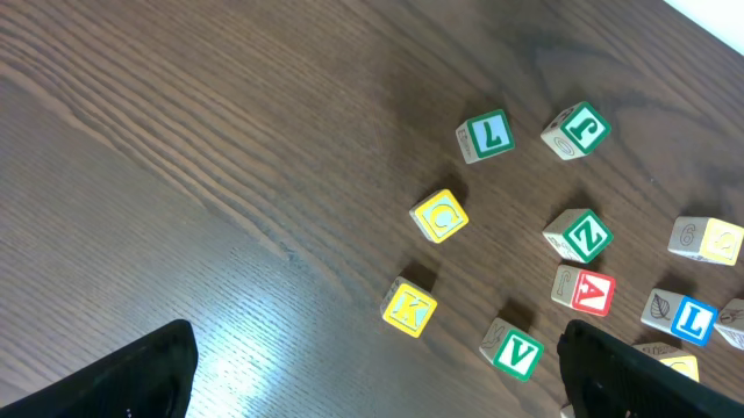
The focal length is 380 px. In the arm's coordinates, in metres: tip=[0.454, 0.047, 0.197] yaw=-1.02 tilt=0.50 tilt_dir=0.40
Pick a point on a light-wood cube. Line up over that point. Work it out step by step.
Light-wood cube: pixel (706, 238)
Going straight down, the gripper lands at: (353, 262)
Offset right in the picture ~ 0.268 m
Offset up in the picture ~ 0.021 m
Picture right, in the arm's axes = (cos(yaw), sin(yaw)) = (cos(-1.02), sin(-1.02)) = (0.523, -0.852)
Picture up, in the arm's axes = (-sin(yaw), cos(yaw)) = (0.852, 0.523)
Move = offset right * picture right + offset up * picture up = 0.268 * (0.523, -0.852) + 0.021 * (0.852, 0.523) = (0.158, -0.217) m
Target = tip + move = (0.454, 0.047) + (0.158, -0.217) = (0.612, -0.170) m
Distance to move = sqrt(0.158**2 + (-0.217)**2) = 0.268 m
Already lined up (within 0.02 m)? 0.268 >= 0.02, so no
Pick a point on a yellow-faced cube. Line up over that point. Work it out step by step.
Yellow-faced cube: pixel (437, 214)
Going straight down, the gripper lands at: (353, 262)
Offset right in the picture ~ 0.060 m
Offset up in the picture ~ 0.038 m
Picture right, in the arm's axes = (cos(yaw), sin(yaw)) = (cos(-1.02), sin(-1.02)) = (0.523, -0.852)
Picture up, in the arm's axes = (-sin(yaw), cos(yaw)) = (0.852, 0.523)
Move = offset right * picture right + offset up * picture up = 0.060 * (0.523, -0.852) + 0.038 * (0.852, 0.523) = (0.064, -0.031) m
Target = tip + move = (0.454, 0.047) + (0.064, -0.031) = (0.518, 0.016) m
Distance to move = sqrt(0.064**2 + (-0.031)**2) = 0.071 m
Already lined up (within 0.02 m)? 0.071 >= 0.02, so no
